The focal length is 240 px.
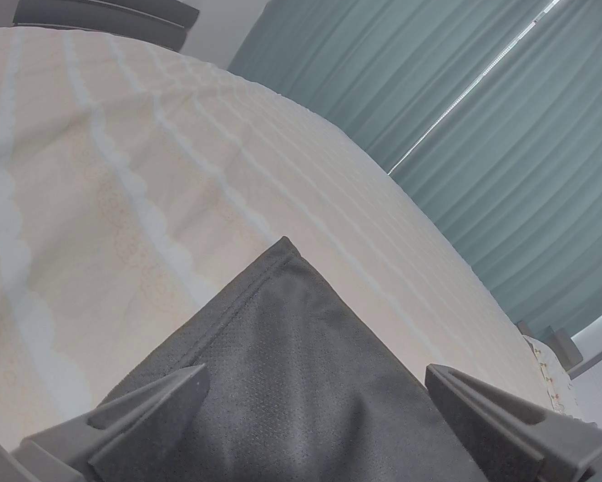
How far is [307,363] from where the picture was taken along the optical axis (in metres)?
0.12

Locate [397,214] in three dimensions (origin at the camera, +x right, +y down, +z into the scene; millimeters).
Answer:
(219, -63, 513)

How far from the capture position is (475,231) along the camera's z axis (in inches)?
46.26

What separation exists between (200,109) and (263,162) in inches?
4.58

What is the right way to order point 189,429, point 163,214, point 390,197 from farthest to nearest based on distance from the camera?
1. point 390,197
2. point 163,214
3. point 189,429

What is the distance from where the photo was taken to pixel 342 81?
4.424 ft

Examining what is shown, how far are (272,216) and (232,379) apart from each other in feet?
0.47

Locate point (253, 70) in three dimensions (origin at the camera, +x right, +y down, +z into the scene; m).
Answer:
(-0.390, -1.365, 1.658)

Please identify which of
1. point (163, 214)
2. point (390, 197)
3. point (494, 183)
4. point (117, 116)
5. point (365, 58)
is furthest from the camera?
point (365, 58)

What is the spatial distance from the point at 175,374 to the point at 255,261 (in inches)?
3.57

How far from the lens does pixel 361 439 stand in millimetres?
100

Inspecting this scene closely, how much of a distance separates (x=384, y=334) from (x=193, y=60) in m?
0.61

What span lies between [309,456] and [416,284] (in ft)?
0.92

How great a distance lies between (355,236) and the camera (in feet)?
0.93

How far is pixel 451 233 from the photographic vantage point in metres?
1.25

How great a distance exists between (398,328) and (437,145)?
134.1 centimetres

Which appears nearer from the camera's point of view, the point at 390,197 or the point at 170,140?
the point at 170,140

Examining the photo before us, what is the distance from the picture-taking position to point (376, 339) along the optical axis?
0.17m

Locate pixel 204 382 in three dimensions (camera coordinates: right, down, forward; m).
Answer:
(-0.039, 0.056, 0.082)

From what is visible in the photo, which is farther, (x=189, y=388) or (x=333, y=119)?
(x=333, y=119)

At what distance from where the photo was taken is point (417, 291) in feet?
0.96

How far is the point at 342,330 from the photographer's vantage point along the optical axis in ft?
0.51

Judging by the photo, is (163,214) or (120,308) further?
(163,214)
